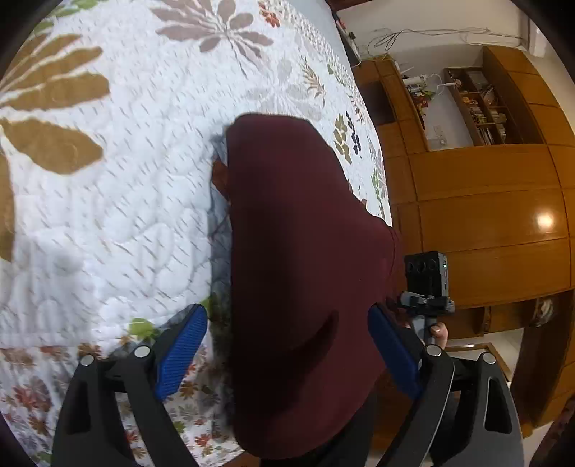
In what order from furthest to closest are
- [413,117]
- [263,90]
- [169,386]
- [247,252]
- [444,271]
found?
[413,117] > [444,271] > [263,90] > [247,252] > [169,386]

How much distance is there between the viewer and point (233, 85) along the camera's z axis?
14.6 cm

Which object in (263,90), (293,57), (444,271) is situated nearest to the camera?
(263,90)

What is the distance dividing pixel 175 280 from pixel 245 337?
5.0 centimetres

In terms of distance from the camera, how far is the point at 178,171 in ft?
0.355

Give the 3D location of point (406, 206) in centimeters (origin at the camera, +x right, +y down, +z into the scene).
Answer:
(83.1, -26.6, 136.9)

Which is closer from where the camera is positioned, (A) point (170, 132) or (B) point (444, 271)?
(A) point (170, 132)

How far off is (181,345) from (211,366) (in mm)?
44

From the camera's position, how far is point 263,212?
0.381 ft

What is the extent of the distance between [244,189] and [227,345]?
0.097 m

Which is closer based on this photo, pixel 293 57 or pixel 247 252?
pixel 247 252

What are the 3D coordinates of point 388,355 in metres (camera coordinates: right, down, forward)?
(0.048, 0.052, 0.087)

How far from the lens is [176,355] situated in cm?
7.5

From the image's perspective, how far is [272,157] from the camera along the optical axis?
12.5 cm

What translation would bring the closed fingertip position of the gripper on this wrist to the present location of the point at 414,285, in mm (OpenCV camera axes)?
(216, 34, 195)

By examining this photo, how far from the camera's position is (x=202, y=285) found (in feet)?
0.389

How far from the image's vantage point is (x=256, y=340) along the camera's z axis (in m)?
0.114

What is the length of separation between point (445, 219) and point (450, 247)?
189mm

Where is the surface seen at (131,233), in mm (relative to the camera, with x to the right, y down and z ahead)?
(-72, -5, 84)

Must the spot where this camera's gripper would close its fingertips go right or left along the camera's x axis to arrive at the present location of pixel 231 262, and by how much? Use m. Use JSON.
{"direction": "left", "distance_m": 0.031}

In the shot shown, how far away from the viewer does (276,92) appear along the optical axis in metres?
0.195

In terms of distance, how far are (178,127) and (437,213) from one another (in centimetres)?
156.1

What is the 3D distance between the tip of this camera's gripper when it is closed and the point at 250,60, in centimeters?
22.6

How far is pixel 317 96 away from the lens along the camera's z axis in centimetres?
27.3

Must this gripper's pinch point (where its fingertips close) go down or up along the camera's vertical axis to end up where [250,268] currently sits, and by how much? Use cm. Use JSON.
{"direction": "up", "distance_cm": 2.2}

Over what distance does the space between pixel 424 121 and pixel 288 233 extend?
249.3 centimetres

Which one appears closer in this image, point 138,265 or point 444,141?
point 138,265
